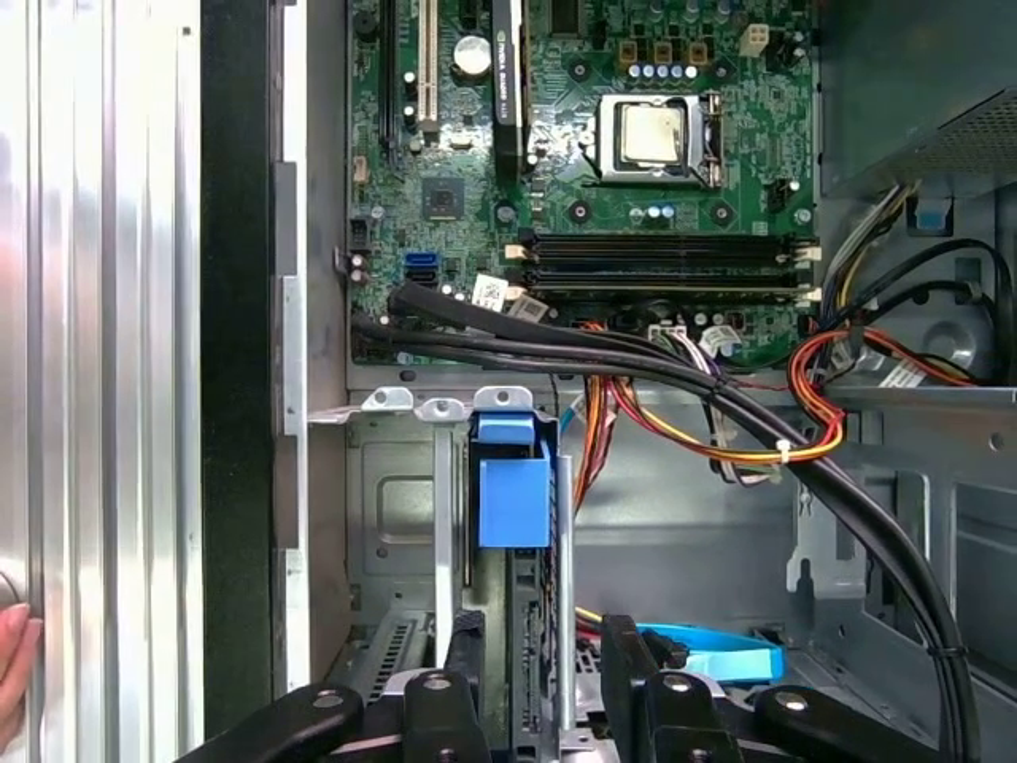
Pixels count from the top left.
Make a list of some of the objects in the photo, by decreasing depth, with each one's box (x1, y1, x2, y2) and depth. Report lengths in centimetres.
1. silver metal panel: [575, 399, 793, 629], 34.7 cm
2. silver metal panel: [818, 197, 998, 385], 34.5 cm
3. silver metal panel: [345, 415, 434, 625], 34.1 cm
4. silver metal panel: [0, 0, 203, 763], 34.0 cm
5. green motherboard: [345, 0, 815, 364], 32.4 cm
6. silver metal panel: [329, 609, 432, 703], 29.6 cm
7. silver metal panel: [787, 485, 866, 599], 29.0 cm
8. silver metal panel: [822, 0, 1017, 196], 28.1 cm
9. black cable bundle: [354, 283, 980, 761], 25.6 cm
10. silver metal panel: [812, 388, 1017, 760], 23.2 cm
11. silver metal panel: [556, 456, 577, 731], 19.8 cm
12. silver metal panel: [431, 426, 461, 666], 19.0 cm
13. blue plastic latch: [478, 440, 551, 548], 18.7 cm
14. bright blue plastic part: [637, 623, 785, 684], 18.5 cm
15. blue plastic latch: [475, 413, 536, 445], 18.3 cm
16. silver metal panel: [273, 2, 311, 695], 17.6 cm

